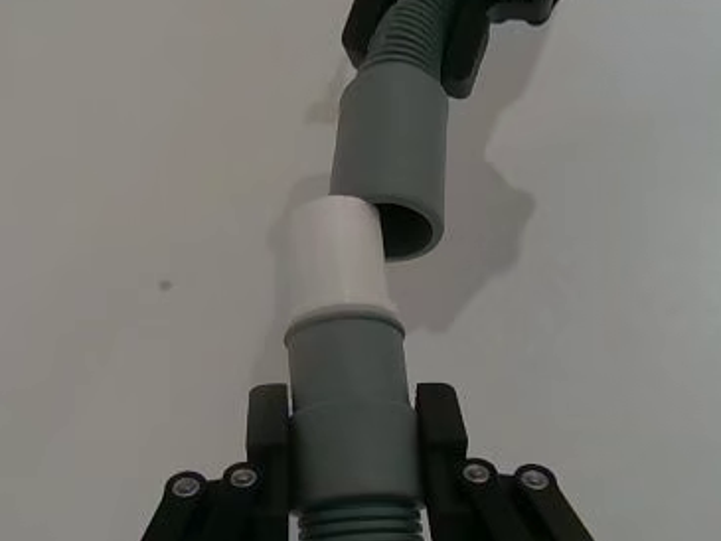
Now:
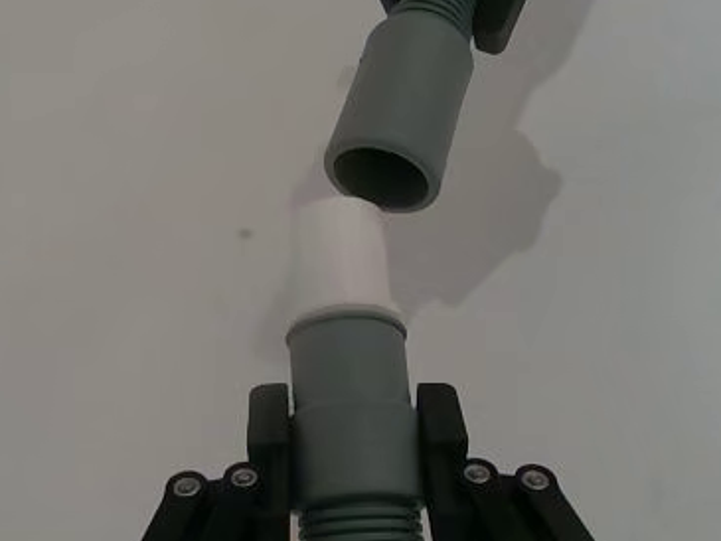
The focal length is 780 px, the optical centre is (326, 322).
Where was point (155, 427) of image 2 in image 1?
[73, 486]
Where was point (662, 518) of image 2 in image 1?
out of view
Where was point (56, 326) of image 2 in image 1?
out of view
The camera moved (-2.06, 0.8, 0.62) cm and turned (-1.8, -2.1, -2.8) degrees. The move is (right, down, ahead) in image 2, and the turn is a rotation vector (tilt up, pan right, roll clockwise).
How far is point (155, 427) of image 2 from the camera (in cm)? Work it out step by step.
In image 1: (73, 486)
Lens distortion: small
With the camera's turn undone = (73, 486) rotated by (1.8, 2.1, 2.8) degrees = (99, 447)
Parallax in x = 99 - 155 = -56 px
Pixels from centre = 99 - 326 = -227 px
Depth = (focal length * move right - pixels from centre * move ahead) / parallax = (780 * (-2.06) - (-227) * 0.62) / (-56) = (-1606.8 - (-140.74)) / (-56) = -1466.06 / (-56) = 26.2 cm
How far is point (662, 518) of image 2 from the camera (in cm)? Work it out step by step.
In image 1: out of view, so can't triangulate
Depth ≈ 21.8 cm
